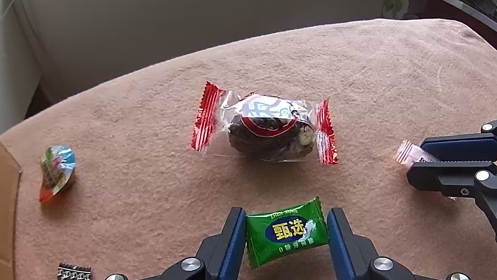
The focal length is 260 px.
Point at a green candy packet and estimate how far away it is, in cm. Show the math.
Position in the image: (287, 238)
Opposite edges: (278, 210), (290, 254)
Size in the image = √((290 - 278)² + (254 - 210)²) = 46 px
Actual size ≈ 2.1 cm
Distance = focal length · actual size / size in the image = 260 · 2.1 / 46 = 11.9 cm
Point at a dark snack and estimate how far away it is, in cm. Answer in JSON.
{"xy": [264, 131], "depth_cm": 14.1}
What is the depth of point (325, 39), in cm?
25.2
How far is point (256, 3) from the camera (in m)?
0.620
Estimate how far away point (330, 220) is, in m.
0.112
